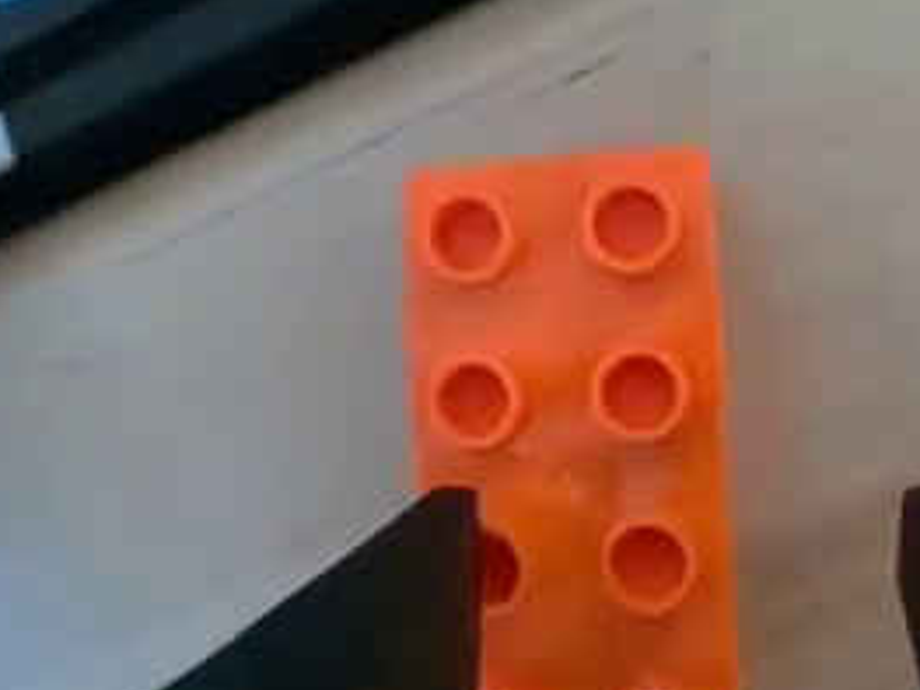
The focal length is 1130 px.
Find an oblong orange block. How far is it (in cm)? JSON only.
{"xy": [571, 436], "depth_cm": 10.7}
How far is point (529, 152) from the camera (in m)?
0.135
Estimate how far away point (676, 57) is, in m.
0.133
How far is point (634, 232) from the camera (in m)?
0.108
